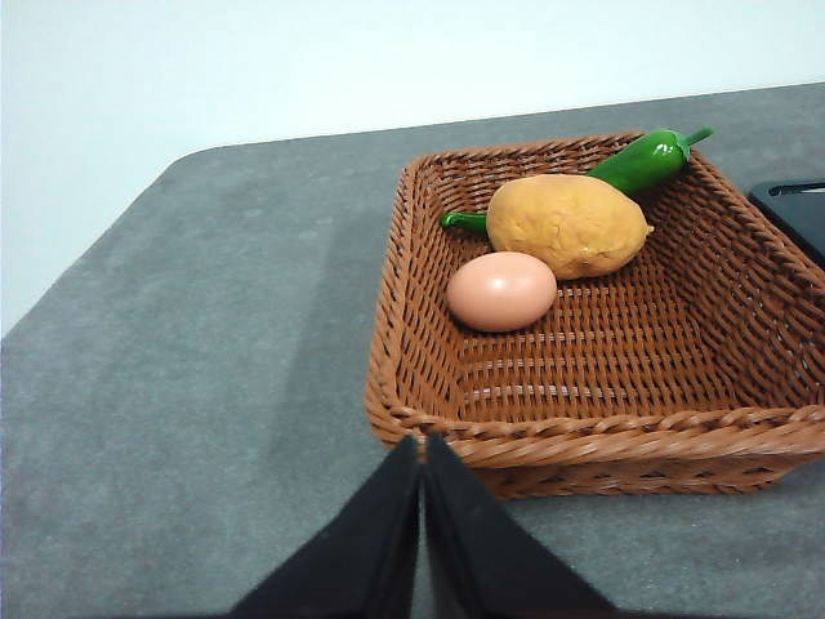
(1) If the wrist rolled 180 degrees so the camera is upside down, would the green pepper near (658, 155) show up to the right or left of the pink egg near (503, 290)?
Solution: left
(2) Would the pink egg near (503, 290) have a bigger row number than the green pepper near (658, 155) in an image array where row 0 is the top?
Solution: yes
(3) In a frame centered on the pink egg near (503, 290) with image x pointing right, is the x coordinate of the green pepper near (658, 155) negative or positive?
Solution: positive
